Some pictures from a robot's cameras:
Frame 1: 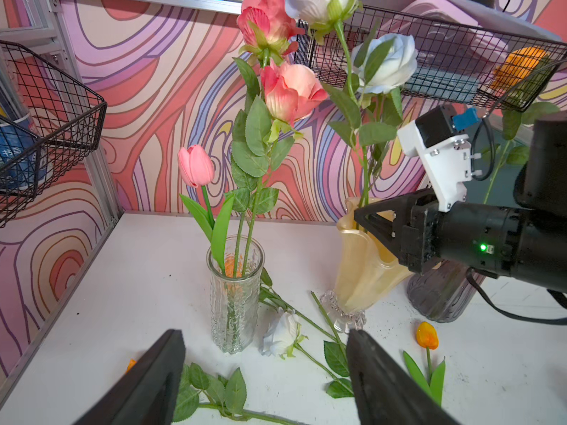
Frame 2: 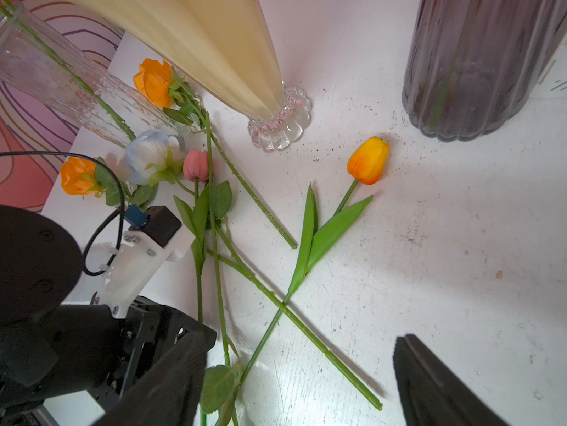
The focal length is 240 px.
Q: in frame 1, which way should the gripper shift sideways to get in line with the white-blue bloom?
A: right
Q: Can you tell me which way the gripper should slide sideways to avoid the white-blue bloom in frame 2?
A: right
